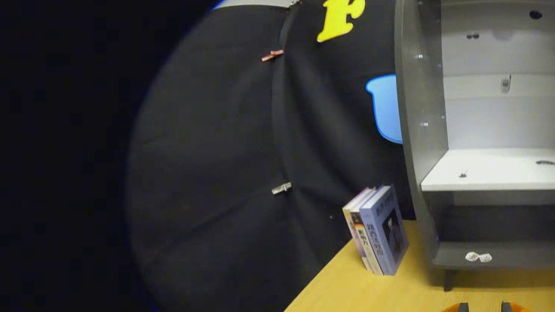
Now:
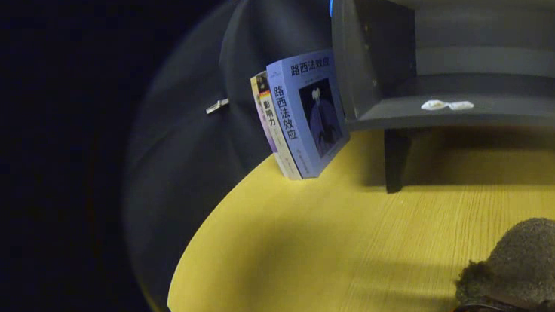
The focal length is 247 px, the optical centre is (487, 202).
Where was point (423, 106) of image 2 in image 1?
[466, 257]
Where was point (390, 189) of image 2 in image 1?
[446, 289]
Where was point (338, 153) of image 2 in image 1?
[404, 257]
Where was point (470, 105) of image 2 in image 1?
[490, 257]
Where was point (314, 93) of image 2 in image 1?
[389, 222]
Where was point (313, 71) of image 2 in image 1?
[386, 207]
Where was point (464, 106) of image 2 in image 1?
[487, 258]
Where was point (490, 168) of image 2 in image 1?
[502, 277]
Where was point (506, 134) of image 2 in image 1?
hidden
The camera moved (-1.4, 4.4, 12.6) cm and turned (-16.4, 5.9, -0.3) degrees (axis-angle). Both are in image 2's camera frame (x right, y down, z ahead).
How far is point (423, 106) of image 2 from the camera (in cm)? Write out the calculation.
In image 1: (466, 257)
Lens distortion: too large to triangulate
Depth by eye ≈ 10.8 cm
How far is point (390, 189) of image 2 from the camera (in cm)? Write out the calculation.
In image 1: (446, 289)
Lens distortion: too large to triangulate
Depth by eye ≈ 13.7 cm
